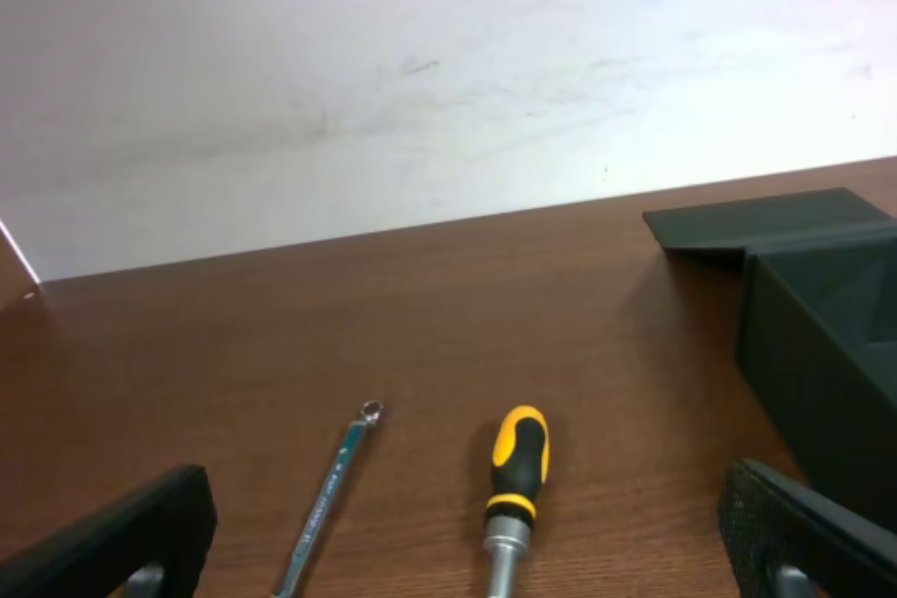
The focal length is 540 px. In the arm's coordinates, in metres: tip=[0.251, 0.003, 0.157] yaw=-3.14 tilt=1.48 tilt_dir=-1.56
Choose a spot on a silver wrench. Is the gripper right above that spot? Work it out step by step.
Silver wrench: at (371, 414)
Where the gripper would land: below the image
Gap right in the image ~ -0.090 m
Gap up in the image ~ 0.203 m
Image right, in the arm's axes = (cos(yaw), sin(yaw)) = (cos(-3.14), sin(-3.14)) = (-1.000, -0.002)
Image up, in the arm's axes = (-sin(yaw), cos(yaw)) = (0.002, -1.000)
Move = gap right * image right + gap up * image up = -0.090 * (-1.000, -0.002) + 0.203 * (0.002, -1.000) = (0.090, -0.203) m
Target = tip + move = (0.251, 0.003) + (0.090, -0.203) = (0.341, -0.200) m
Distance to move = sqrt(0.090**2 + (-0.203)**2) = 0.222 m
Lined up (within 0.02 m)? 0.222 >= 0.02, so no
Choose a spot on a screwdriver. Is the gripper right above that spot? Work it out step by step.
Screwdriver: at (519, 459)
Where the gripper would land: below the image
Gap right in the image ~ 0.006 m
Gap up in the image ~ 0.132 m
Image right, in the arm's axes = (cos(yaw), sin(yaw)) = (cos(-3.14), sin(-3.14)) = (-1.000, -0.002)
Image up, in the arm's axes = (-sin(yaw), cos(yaw)) = (0.002, -1.000)
Move = gap right * image right + gap up * image up = 0.006 * (-1.000, -0.002) + 0.132 * (0.002, -1.000) = (-0.006, -0.132) m
Target = tip + move = (0.251, 0.003) + (-0.006, -0.132) = (0.245, -0.129) m
Distance to move = sqrt((-0.006)**2 + (-0.132)**2) = 0.132 m
Lined up (within 0.02 m)? 0.132 >= 0.02, so no
